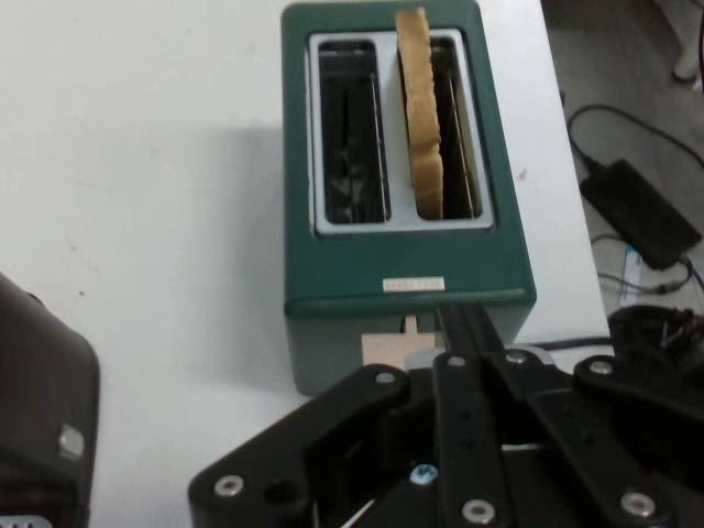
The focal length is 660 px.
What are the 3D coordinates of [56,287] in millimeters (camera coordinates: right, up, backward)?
(-220, -18, -498)

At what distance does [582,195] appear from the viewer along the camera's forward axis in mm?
1223

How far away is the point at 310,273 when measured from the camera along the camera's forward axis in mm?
330

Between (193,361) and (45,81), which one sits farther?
(45,81)

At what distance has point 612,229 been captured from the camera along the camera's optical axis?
1.189 m

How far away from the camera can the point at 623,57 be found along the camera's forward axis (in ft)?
4.628

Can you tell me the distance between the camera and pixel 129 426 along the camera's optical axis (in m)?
0.450

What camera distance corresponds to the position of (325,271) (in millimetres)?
331

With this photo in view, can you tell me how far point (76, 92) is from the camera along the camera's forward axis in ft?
1.926

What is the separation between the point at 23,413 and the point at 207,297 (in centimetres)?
16.9

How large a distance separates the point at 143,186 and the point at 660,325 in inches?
28.59

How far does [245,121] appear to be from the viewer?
1.889 ft

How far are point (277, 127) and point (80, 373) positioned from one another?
262 mm

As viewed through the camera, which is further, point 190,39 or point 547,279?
point 190,39

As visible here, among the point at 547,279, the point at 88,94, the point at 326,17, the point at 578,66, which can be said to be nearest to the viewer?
the point at 326,17

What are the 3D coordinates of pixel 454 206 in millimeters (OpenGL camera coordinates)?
(61, 34, -395)

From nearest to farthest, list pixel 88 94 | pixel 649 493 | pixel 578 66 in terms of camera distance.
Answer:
pixel 649 493, pixel 88 94, pixel 578 66

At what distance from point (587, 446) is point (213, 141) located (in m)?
0.500

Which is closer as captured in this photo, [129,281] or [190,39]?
[129,281]

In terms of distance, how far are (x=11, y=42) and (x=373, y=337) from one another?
1.613ft

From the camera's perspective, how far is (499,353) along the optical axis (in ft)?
0.521

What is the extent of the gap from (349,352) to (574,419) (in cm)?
26.0

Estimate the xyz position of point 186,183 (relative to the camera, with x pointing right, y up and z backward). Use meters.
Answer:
(-0.136, 0.065, -0.545)
